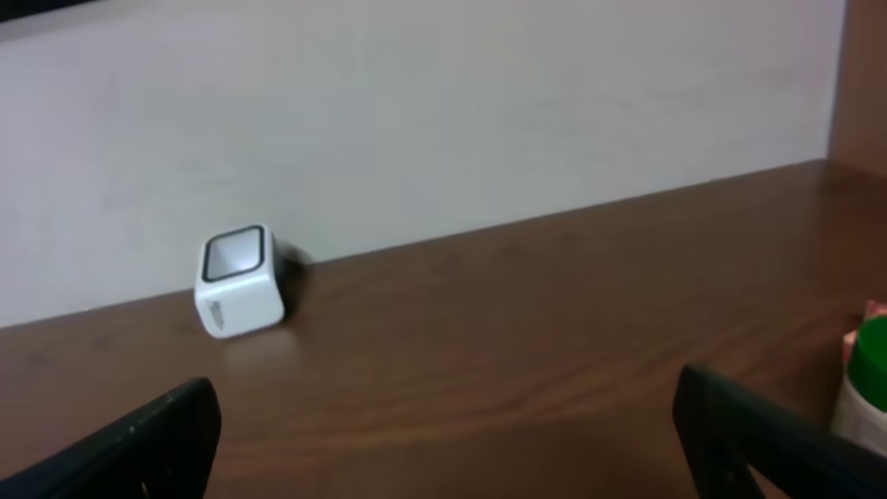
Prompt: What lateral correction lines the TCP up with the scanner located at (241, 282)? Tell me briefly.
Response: It comes to 21.7 cm to the left.

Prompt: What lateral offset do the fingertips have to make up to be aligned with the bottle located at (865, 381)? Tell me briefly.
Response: Estimate: 21.3 cm to the right.

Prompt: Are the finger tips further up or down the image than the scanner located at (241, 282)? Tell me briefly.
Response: The finger tips are further down in the image.

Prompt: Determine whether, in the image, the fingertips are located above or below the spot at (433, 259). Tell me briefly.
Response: The fingertips appear below the spot at (433, 259) in the image.

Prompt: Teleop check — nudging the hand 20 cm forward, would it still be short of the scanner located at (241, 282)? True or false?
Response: True

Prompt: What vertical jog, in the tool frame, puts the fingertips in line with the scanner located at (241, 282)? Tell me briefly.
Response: You'd move 16.5 cm down.

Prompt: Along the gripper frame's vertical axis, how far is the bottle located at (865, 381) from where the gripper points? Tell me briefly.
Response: It's 8.3 cm down.

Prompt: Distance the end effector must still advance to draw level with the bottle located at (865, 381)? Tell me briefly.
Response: It's 10.6 cm.

